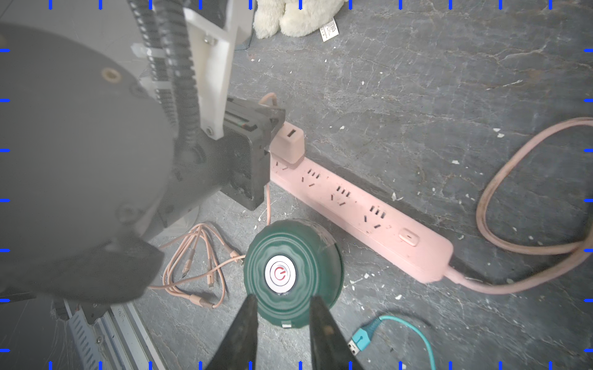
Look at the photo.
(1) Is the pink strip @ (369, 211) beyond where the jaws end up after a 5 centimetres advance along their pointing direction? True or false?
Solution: true
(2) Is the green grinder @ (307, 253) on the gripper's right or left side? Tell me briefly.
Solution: Right, no doubt.
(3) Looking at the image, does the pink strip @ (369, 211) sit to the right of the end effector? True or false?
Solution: true
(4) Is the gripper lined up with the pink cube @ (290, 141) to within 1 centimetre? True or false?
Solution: false
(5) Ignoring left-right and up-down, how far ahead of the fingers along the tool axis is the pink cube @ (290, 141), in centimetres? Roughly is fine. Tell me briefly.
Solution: 16 centimetres forward.
